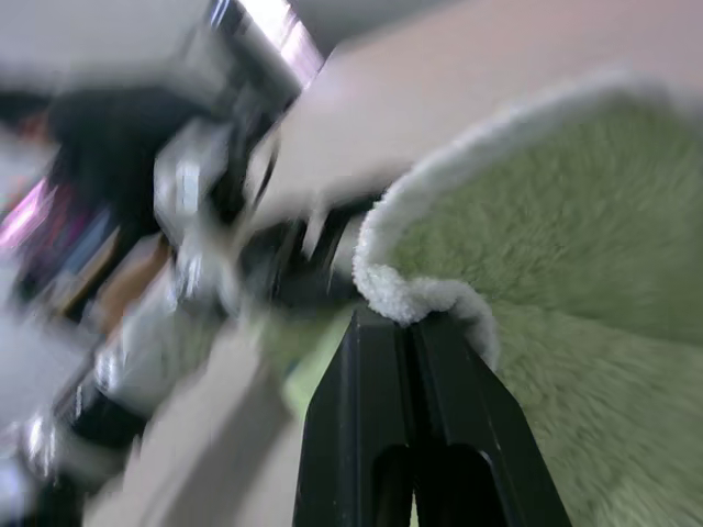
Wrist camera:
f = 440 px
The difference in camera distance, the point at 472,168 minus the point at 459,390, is 2.2 cm.
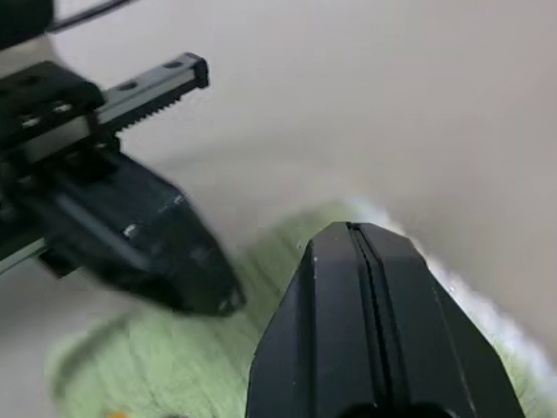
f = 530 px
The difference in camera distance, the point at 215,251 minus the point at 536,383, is -3.1 cm.
